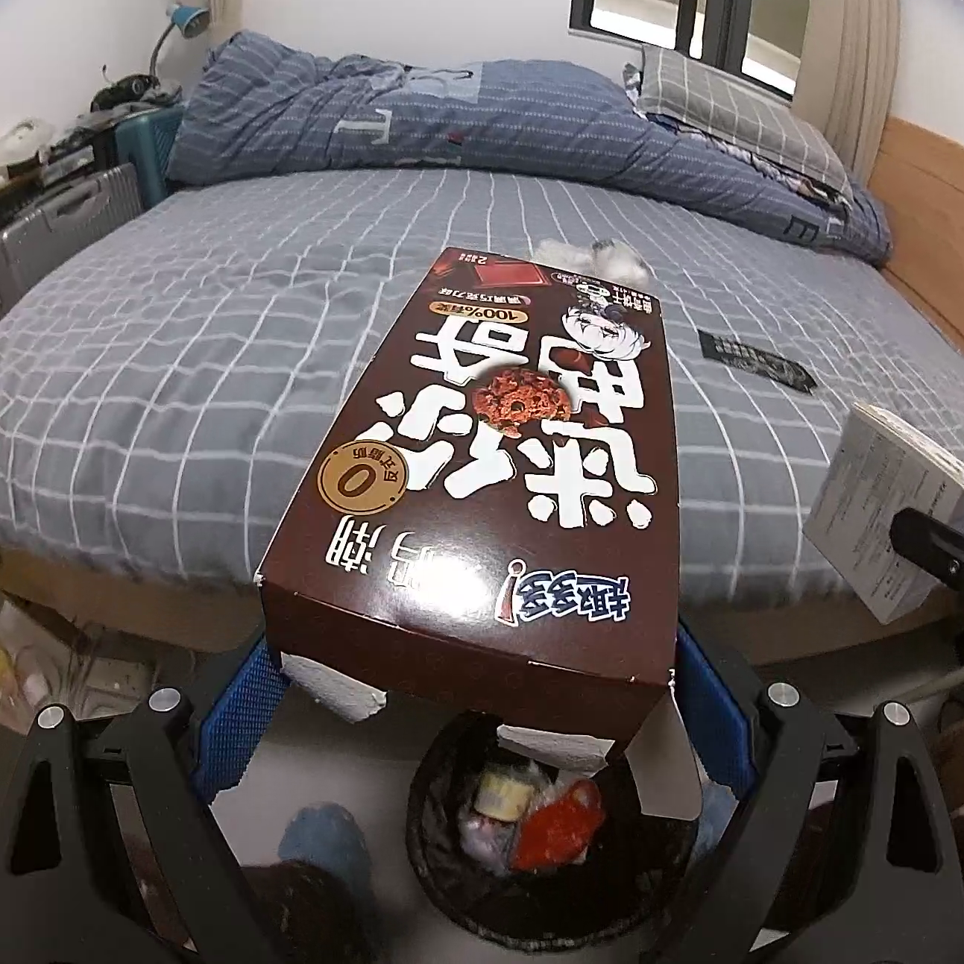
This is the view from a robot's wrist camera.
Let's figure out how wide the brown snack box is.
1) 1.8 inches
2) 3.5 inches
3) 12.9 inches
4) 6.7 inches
2
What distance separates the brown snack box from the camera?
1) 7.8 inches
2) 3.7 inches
2
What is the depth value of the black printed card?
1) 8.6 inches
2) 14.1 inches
2
